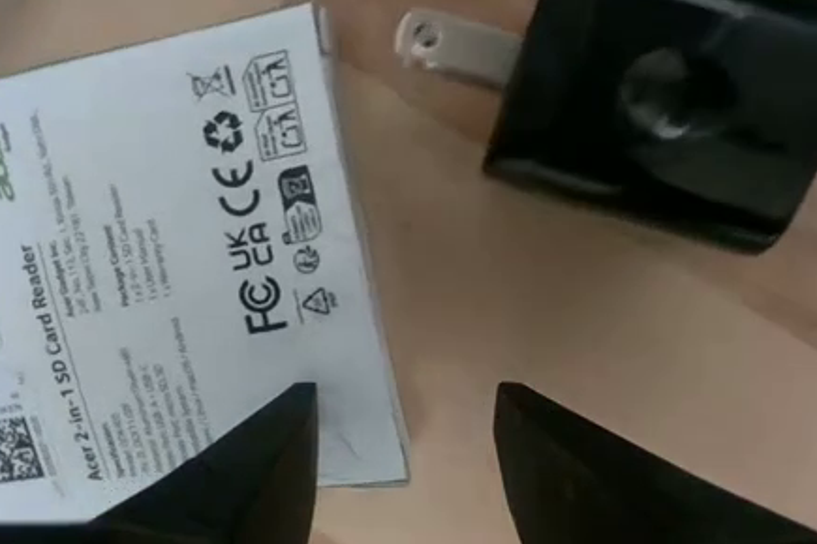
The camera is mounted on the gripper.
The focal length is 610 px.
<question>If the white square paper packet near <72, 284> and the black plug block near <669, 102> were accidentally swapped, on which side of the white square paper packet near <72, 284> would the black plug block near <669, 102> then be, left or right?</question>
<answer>left</answer>
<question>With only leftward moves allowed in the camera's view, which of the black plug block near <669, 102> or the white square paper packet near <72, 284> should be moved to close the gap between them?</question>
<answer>the black plug block</answer>
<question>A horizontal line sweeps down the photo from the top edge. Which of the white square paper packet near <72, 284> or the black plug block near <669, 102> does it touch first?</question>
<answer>the black plug block</answer>
